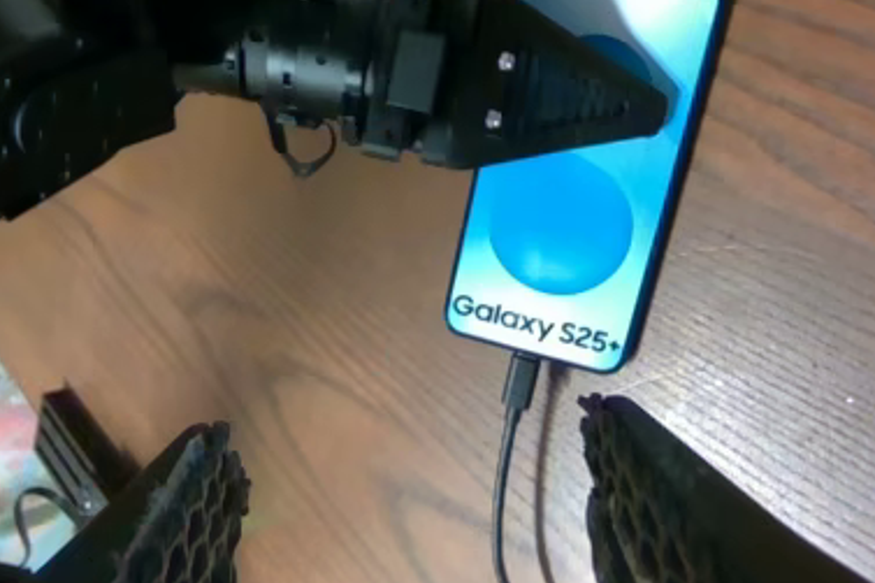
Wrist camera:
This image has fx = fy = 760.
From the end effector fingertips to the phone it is 0.214 m.
